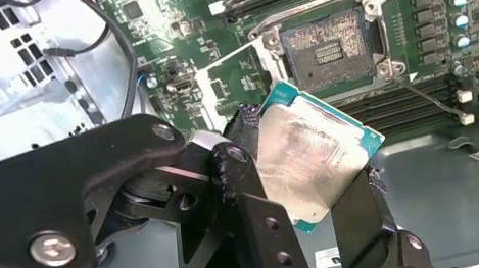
The chip seen at x=327, y=50 — depth? (Unit: inches) Roughly is fine. Write numbers in words. Answer: Eleven inches.
Wider than 1 inch? I mean the chip seen at x=327, y=50. Write 1 for yes and 0 for no. Answer: 1
